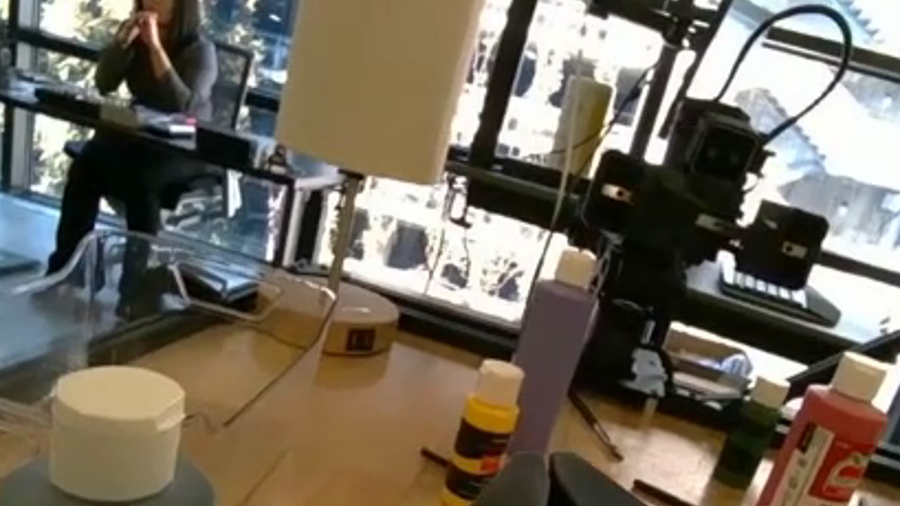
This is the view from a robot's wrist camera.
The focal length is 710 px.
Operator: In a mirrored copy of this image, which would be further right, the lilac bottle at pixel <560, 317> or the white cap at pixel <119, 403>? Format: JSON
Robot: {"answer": "the white cap"}
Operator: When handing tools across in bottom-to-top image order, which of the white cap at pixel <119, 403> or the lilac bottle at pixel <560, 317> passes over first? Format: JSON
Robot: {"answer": "the white cap"}
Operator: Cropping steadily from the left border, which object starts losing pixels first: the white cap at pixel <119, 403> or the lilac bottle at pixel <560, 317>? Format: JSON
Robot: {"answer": "the white cap"}
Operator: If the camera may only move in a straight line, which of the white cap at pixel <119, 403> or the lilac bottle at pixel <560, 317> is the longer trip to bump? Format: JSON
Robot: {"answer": "the lilac bottle"}
